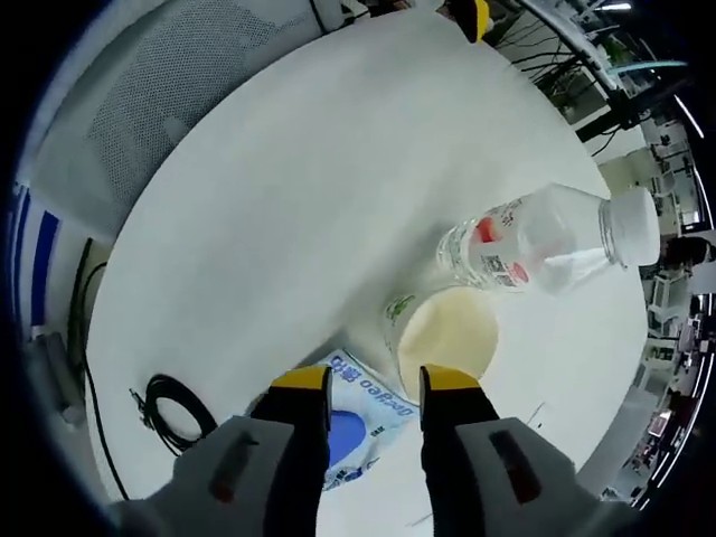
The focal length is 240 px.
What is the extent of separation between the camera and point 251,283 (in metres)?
0.18

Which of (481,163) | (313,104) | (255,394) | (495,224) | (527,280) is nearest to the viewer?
(527,280)

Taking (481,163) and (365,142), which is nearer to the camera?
(365,142)

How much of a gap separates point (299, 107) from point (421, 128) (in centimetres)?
12.8

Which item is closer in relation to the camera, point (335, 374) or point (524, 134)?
point (335, 374)

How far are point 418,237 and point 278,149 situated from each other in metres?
0.15

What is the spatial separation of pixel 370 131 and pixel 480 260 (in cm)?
15.9

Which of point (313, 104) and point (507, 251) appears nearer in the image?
point (507, 251)

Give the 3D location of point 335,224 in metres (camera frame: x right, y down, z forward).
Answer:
(-0.030, -0.031, 0.195)

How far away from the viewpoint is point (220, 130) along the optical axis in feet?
0.59

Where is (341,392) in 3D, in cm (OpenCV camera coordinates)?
(-2.5, 11.5, 18.3)

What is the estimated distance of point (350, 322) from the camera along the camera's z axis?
0.19 meters

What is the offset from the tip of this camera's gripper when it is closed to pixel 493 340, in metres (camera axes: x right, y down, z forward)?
(0.066, -0.005, 0.001)

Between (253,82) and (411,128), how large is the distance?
0.19 meters

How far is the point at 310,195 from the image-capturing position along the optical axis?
193 millimetres

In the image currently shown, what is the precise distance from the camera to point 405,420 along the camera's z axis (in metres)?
0.19

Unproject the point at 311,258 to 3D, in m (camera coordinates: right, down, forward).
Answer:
(-0.049, -0.002, 0.190)

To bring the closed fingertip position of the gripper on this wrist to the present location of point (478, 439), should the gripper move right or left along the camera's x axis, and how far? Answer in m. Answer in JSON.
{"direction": "right", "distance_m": 0.020}

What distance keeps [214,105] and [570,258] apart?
1.167ft

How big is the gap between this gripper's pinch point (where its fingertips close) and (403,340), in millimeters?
14

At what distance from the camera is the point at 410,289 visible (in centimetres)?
20.2

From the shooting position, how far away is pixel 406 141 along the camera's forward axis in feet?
0.69

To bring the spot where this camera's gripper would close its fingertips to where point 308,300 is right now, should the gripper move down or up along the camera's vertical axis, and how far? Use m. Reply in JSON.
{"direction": "up", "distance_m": 0.023}

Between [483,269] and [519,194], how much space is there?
16.7cm

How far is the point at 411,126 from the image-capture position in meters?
0.21

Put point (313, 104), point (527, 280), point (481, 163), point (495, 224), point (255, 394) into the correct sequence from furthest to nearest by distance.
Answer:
point (481, 163) → point (313, 104) → point (255, 394) → point (495, 224) → point (527, 280)

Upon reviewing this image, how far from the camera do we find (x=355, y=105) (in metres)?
0.20
